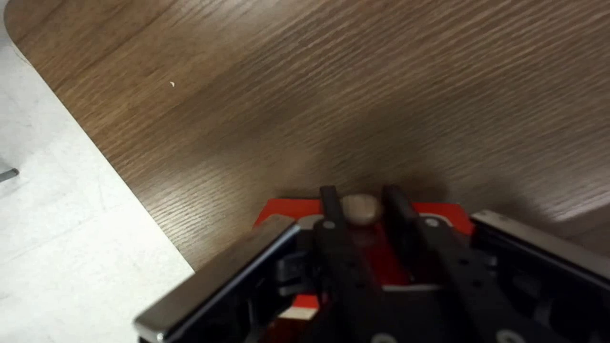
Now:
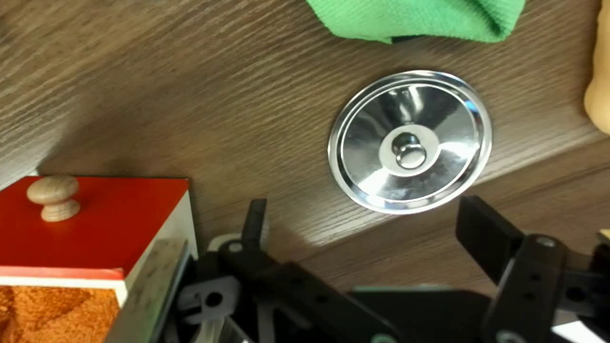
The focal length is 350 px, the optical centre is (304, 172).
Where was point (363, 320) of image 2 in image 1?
on the gripper
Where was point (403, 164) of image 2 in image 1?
out of view
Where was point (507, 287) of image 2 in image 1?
on the gripper
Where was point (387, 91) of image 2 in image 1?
out of view
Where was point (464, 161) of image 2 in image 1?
out of view
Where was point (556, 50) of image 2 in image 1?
out of view
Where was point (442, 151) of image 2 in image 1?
out of view
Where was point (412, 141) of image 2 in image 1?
out of view
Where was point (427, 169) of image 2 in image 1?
out of view
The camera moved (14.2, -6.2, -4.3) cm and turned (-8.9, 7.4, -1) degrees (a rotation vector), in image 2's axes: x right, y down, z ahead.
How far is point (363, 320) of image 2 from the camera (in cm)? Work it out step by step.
Same point in image 1: it moves with the camera, so can't triangulate
Estimated depth ~ 7.5 cm
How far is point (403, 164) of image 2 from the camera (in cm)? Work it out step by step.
Same point in image 1: out of view, so can't triangulate
Estimated depth ~ 21.9 cm
